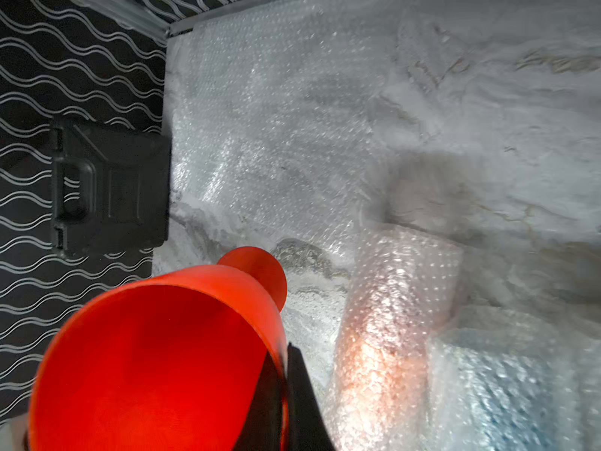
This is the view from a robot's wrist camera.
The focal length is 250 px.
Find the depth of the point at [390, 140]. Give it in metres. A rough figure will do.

About 0.29 metres.

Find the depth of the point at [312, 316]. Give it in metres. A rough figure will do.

About 0.36 metres.

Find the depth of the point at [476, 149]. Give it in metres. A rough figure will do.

About 0.25 metres.

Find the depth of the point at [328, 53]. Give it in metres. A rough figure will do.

About 0.32 metres.

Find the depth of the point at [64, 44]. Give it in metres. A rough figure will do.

About 0.45 metres.

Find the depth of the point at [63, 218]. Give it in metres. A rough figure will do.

About 0.42 metres.

